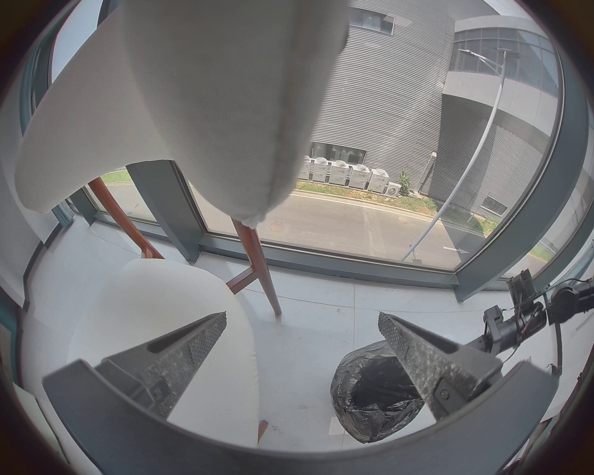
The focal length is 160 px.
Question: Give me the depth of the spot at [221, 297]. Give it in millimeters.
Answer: 221 millimeters

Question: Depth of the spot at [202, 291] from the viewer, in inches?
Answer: 9 inches

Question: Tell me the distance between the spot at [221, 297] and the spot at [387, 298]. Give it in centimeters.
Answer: 71 centimeters

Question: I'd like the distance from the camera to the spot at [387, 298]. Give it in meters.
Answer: 0.65 meters

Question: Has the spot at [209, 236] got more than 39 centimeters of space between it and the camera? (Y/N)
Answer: Y

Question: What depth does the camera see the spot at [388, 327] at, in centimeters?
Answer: 7 centimeters

